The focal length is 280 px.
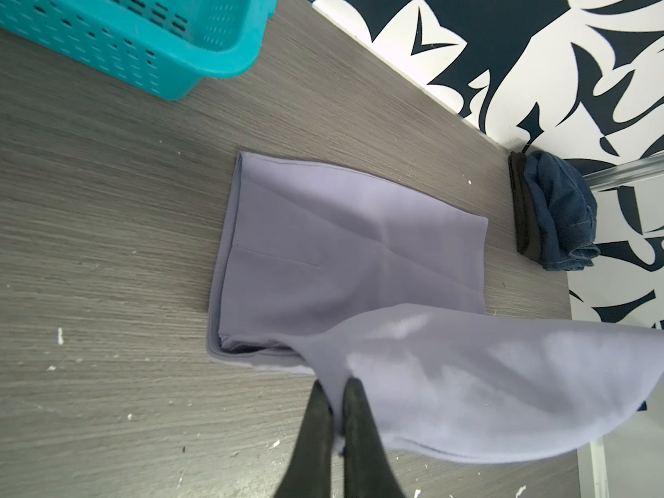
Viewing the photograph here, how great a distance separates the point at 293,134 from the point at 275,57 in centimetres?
8.3

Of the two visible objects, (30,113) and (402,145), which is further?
(402,145)

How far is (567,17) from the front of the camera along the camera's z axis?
358mm

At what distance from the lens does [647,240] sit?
603 mm

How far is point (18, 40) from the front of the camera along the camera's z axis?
18.8 cm

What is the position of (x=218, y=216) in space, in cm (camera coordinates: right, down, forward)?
(-9.9, -2.7, 24.6)

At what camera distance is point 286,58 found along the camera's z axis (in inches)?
12.01

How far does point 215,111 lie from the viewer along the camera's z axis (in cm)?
25.5

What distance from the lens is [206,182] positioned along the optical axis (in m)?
0.24

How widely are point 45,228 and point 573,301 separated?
951 mm

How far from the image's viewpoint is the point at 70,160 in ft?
0.64

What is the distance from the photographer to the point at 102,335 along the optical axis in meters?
0.20

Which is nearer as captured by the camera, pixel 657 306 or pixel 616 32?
pixel 616 32

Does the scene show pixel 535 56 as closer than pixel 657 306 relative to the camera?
Yes

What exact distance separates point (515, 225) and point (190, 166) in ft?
1.90

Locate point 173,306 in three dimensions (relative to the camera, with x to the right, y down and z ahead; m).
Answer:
(-0.123, 0.041, 0.219)

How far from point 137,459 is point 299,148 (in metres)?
0.28
